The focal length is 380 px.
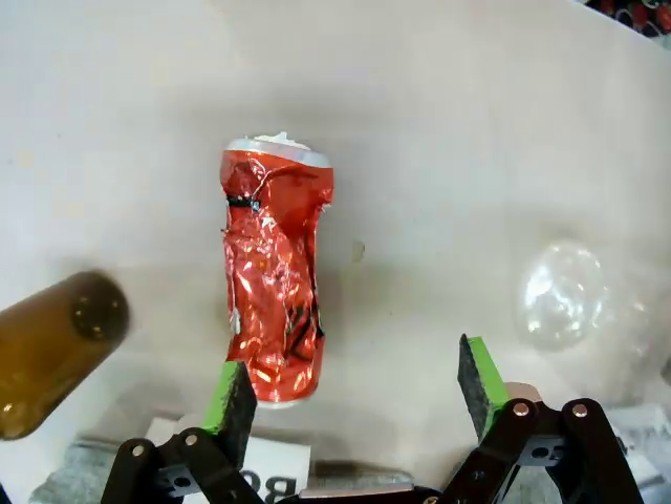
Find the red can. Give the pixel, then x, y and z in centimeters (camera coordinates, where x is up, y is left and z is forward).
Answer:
(275, 316), at (-2.7, 2.8, 17.5)

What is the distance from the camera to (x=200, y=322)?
0.217 metres

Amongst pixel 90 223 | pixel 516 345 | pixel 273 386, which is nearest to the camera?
pixel 273 386

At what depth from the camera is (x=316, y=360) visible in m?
0.183

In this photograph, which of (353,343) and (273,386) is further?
(353,343)

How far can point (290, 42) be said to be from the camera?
0.619ft

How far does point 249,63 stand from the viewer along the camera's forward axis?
0.623ft

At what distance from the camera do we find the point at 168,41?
0.184 meters

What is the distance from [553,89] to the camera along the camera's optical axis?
0.655 feet

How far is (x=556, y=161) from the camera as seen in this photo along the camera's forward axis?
8.22 inches

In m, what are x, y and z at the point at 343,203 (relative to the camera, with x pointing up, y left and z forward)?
(0.030, -0.004, 0.208)

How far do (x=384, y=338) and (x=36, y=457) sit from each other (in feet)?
1.105

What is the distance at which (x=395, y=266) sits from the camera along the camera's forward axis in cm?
21.6

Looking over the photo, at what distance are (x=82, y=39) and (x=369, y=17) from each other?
184 millimetres

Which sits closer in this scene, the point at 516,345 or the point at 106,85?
the point at 106,85

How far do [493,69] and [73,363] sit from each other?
28.0 cm

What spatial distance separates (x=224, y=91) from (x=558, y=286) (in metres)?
0.241

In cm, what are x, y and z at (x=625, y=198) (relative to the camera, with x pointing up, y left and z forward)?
(4.2, -20.9, 21.6)
